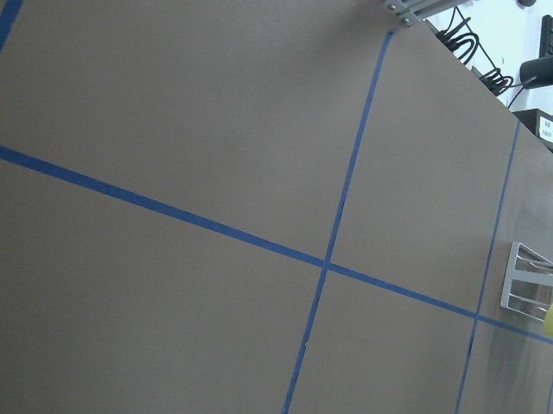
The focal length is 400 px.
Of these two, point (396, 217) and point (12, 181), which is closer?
point (12, 181)

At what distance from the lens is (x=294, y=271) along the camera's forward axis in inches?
19.32

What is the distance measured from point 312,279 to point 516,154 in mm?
555

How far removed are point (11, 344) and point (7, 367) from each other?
0.75 inches

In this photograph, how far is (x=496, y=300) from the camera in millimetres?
774

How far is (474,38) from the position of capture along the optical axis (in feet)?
2.422

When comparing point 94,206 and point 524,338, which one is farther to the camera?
point 524,338

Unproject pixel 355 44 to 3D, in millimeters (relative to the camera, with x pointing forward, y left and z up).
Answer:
(535, -105, 220)

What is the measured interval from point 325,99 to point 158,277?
0.967ft

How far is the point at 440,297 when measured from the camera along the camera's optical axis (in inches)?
26.26

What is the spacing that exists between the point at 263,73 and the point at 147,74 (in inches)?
5.21

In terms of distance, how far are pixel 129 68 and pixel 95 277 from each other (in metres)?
0.194

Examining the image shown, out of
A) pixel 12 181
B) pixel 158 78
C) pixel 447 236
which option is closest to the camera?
pixel 12 181

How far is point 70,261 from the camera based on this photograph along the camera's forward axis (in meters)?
0.350

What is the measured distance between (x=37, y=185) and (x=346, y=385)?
0.449m

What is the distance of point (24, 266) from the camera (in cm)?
33.1

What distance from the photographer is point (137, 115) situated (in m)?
0.378

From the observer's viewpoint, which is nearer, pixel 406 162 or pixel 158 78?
pixel 158 78

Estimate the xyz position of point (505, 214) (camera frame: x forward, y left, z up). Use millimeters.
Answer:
(781, -444, -10)

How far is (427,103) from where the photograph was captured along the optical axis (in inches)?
24.71

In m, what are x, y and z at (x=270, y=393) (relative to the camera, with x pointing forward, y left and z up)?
(0.476, 0.008, -0.219)

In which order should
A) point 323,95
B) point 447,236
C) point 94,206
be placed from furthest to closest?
1. point 447,236
2. point 323,95
3. point 94,206

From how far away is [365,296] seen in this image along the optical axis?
1.853 ft
